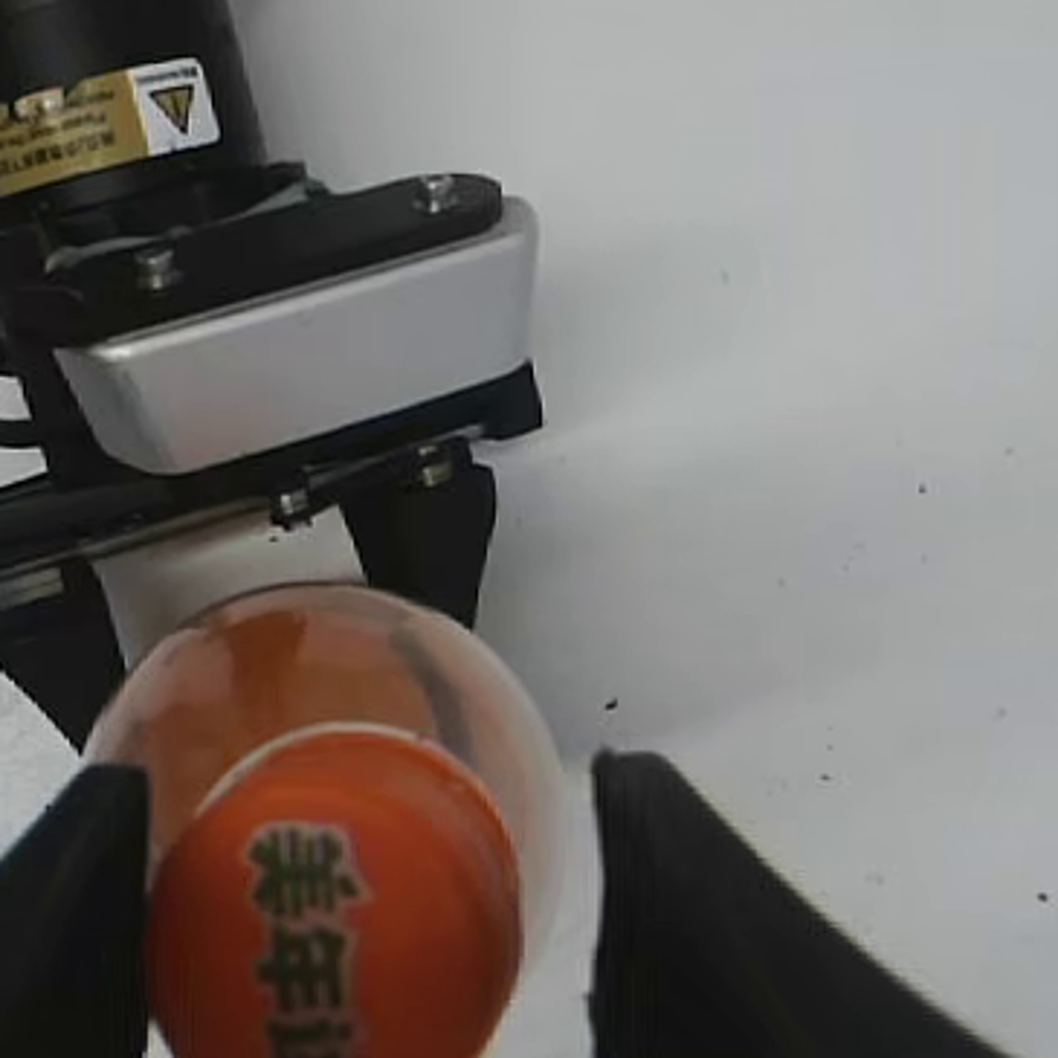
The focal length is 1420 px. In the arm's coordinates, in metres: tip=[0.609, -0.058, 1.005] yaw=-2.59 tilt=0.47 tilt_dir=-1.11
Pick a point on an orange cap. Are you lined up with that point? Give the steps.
Orange cap: at (326, 931)
Where the gripper would land: (378, 880)
Error right in the image ≈ -0.005 m
Error up in the image ≈ -0.002 m
Image right, in the arm's axes = (cos(yaw), sin(yaw)) = (cos(-2.59), sin(-2.59)) = (-0.852, -0.524)
Image up, in the arm's axes = (-sin(yaw), cos(yaw)) = (0.524, -0.852)
Move = error right * image right + error up * image up = -0.005 * (-0.852, -0.524) + (-0.002) * (0.524, -0.852) = (0.003, 0.004) m
Goal = tip + move = (0.609, -0.058) + (0.003, 0.004) = (0.612, -0.054) m
Length of the move = sqrt(0.003^2 + 0.004^2) = 0.005 m
Lined up (within 0.02 m)? 0.005 < 0.02, so yes
